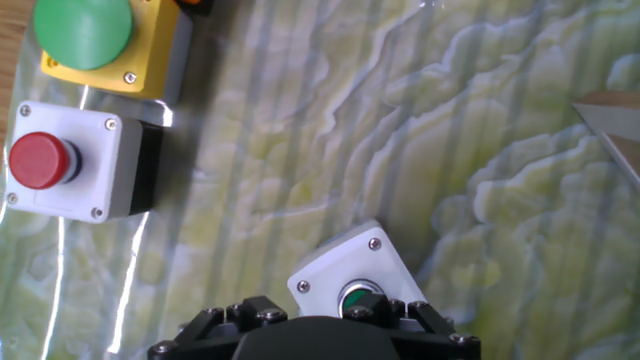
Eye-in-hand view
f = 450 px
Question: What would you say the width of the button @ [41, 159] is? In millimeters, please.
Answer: 34 mm

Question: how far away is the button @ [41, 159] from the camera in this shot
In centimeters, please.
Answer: 27.0 cm

